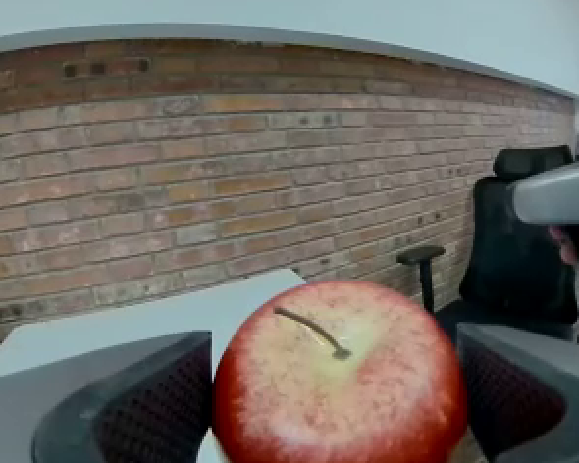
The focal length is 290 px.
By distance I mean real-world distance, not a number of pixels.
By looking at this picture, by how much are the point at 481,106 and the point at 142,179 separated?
142.9cm

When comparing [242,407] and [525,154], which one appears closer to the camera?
[242,407]

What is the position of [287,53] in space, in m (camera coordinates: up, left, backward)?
(0.521, 0.019, -0.785)

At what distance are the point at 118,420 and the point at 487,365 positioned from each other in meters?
0.097

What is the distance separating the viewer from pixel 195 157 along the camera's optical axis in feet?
2.488

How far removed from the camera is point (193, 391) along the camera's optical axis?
0.087 metres

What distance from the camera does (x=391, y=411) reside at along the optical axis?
7.0 cm

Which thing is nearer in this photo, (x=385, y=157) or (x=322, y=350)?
(x=322, y=350)

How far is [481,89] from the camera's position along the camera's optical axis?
1130 millimetres

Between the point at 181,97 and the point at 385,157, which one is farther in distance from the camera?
the point at 385,157

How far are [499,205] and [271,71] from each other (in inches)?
40.60

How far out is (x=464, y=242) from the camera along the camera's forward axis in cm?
123.1

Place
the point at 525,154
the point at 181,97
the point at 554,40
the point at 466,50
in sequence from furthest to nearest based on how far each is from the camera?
the point at 554,40, the point at 525,154, the point at 466,50, the point at 181,97

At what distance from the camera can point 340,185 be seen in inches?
36.53

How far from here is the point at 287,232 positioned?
0.890 m

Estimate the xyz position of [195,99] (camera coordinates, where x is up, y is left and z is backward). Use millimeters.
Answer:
(340, 255, -727)

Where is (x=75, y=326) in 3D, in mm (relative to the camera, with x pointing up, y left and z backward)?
(-239, 528, -663)

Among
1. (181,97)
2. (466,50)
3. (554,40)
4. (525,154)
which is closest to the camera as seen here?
(181,97)

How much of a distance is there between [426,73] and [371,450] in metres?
1.258

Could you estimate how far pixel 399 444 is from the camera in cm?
6.5

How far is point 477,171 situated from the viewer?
47.13 inches

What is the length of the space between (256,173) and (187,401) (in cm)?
77.2

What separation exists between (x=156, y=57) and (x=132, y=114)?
0.158 meters
